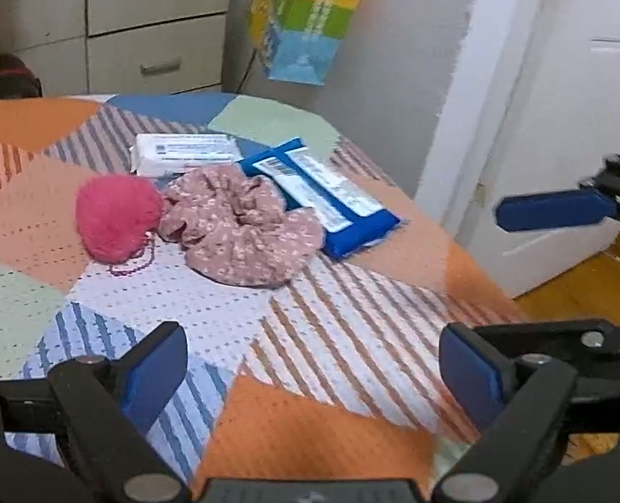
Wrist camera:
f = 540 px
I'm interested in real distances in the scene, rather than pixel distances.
1. The spot at x=111, y=40 and the spot at x=427, y=238: distance?
Around 88.8 centimetres
2. Where along the depth axis is the spot at x=77, y=40, counting from the camera?
Around 96.6 centimetres
3. closest to cam between the spot at x=427, y=238 and the spot at x=618, y=5?
The spot at x=427, y=238
4. Quick one: the spot at x=593, y=358 nearer the lens than the spot at x=111, y=40? Write 1 for yes and 0 for no.
1
5. So how far away from us is the spot at x=42, y=37 in this picture?
Around 91.2 centimetres
